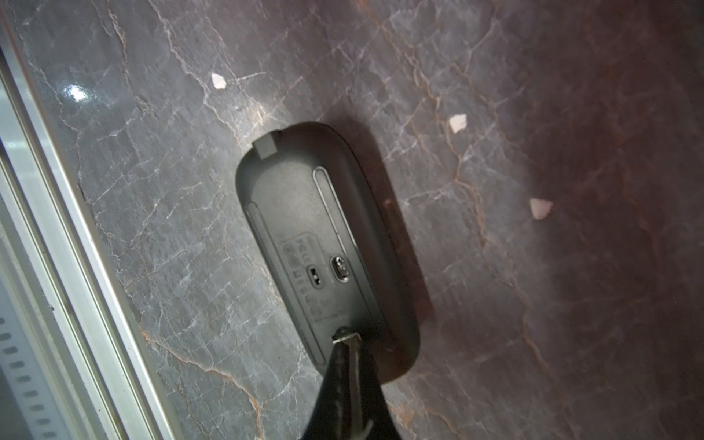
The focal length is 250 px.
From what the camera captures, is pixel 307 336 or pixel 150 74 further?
pixel 150 74

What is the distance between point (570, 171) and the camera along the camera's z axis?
101 millimetres

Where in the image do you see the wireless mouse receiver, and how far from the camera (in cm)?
(344, 334), 10.0 cm

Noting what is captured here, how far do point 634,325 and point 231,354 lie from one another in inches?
7.82

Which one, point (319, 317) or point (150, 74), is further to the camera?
point (150, 74)

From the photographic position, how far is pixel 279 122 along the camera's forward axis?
0.12 metres

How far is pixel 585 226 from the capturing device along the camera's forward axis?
0.10 meters

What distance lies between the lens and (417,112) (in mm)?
108

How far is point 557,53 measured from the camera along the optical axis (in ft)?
0.31

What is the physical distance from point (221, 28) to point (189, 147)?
0.187ft

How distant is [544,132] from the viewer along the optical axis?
0.329 feet

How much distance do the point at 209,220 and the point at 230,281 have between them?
3.4 cm

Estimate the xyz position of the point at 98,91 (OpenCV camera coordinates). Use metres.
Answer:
(-0.139, -0.064, 0.137)

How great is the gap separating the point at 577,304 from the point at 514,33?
0.11m

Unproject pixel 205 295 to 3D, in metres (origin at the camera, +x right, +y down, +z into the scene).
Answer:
(-0.083, 0.044, 0.144)

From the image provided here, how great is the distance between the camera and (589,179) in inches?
3.93

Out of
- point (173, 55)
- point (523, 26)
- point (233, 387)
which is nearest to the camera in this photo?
point (523, 26)

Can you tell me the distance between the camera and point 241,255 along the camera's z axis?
0.14 metres
